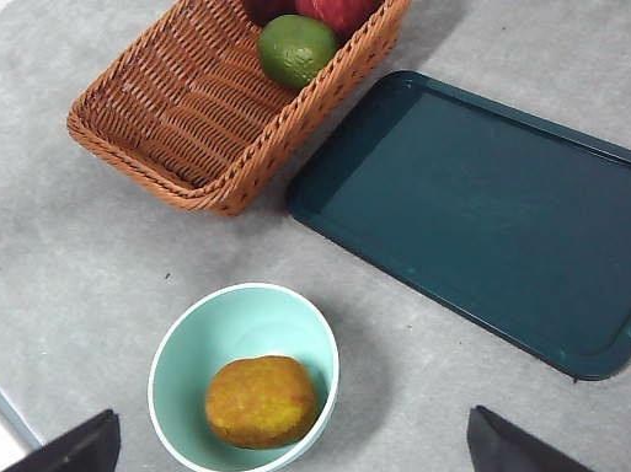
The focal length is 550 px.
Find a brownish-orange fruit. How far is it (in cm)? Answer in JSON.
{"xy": [261, 402], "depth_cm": 33.0}
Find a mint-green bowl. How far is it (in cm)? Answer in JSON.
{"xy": [247, 320], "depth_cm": 37.9}
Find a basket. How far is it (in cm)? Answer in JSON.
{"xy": [183, 113], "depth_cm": 51.7}
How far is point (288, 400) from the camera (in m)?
0.329
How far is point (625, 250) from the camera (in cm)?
35.6
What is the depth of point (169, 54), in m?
0.507
